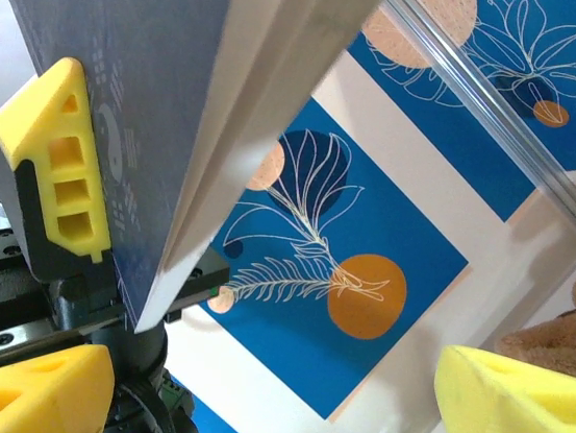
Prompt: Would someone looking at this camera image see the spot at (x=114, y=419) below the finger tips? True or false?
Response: True

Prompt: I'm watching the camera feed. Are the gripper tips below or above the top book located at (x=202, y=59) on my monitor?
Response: Below

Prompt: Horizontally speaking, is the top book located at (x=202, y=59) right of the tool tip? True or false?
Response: False

